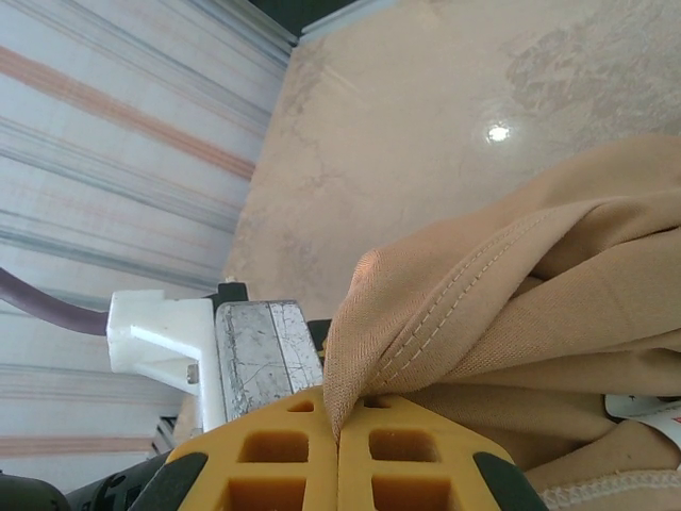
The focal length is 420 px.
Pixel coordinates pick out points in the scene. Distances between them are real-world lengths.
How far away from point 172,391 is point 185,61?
22.60 inches

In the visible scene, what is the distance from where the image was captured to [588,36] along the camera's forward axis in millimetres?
344

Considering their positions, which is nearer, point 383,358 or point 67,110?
point 383,358

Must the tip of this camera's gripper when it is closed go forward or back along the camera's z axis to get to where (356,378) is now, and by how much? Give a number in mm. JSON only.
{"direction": "back", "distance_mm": 17}

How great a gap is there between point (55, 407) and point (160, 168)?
1.335 ft

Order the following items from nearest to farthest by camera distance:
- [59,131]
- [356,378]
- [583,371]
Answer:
[356,378], [583,371], [59,131]

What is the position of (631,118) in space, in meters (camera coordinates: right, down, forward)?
(0.214, -0.098, 0.303)

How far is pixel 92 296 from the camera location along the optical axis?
2.145ft

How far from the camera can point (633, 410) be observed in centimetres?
16.2

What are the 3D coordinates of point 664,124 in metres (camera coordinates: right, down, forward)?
(0.226, -0.089, 0.287)

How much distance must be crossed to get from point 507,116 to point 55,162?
0.61 m

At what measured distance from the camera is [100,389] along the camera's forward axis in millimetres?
679

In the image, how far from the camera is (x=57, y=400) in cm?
64.2

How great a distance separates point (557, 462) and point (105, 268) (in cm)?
68.0

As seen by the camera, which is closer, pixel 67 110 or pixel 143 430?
pixel 67 110

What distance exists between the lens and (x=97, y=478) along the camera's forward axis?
69.5cm

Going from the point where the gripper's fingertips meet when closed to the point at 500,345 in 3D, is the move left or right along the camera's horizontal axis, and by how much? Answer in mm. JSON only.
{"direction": "right", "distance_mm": 38}

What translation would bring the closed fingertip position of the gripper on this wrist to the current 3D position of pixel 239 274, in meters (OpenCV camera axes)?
(-0.158, 0.000, 0.577)

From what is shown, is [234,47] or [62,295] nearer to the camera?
[62,295]

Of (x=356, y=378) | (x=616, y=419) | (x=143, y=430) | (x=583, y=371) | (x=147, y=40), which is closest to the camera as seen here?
(x=356, y=378)

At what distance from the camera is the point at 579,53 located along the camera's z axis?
346 mm

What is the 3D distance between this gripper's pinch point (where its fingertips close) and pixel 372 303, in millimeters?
25

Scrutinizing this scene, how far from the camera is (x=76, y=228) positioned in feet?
2.06

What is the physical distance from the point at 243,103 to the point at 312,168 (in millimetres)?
267

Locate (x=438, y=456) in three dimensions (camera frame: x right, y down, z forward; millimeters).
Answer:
(16, 32, 65)

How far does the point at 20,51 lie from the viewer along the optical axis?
563 millimetres

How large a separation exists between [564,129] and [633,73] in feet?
0.19
